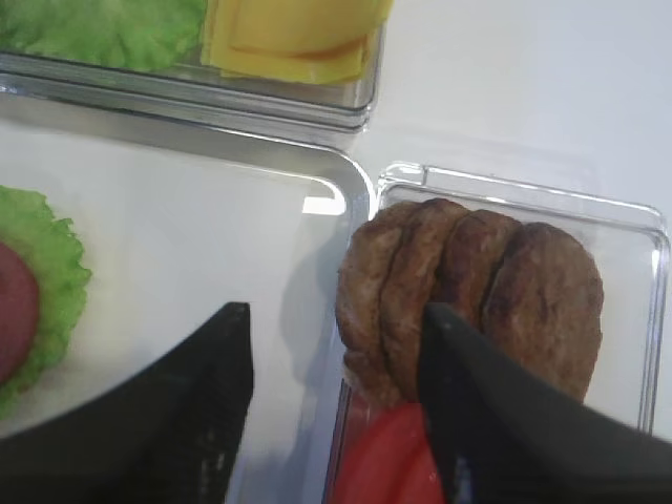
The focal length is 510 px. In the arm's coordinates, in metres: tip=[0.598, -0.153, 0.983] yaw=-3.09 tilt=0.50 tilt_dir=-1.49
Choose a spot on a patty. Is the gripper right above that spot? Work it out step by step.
Patty: pixel (406, 291)
Where the gripper would land: (339, 324)
Offset right in the picture ≈ 0.028 m
Offset up in the picture ≈ 0.013 m
Picture right, in the arm's axes = (cos(yaw), sin(yaw)) = (cos(-3.09), sin(-3.09)) = (-0.999, -0.052)
Picture up, in the arm's axes = (-sin(yaw), cos(yaw)) = (0.052, -0.999)
Move = offset right × picture right + offset up × picture up = 0.028 × (-0.999, -0.052) + 0.013 × (0.052, -0.999) = (-0.027, -0.014) m
Goal = tip + move = (0.598, -0.153) + (-0.027, -0.014) = (0.571, -0.167) m
Length of the move = √((-0.027)² + (-0.014)²) = 0.030 m
Lined up (within 0.02 m)? 0.030 ≥ 0.02, so no
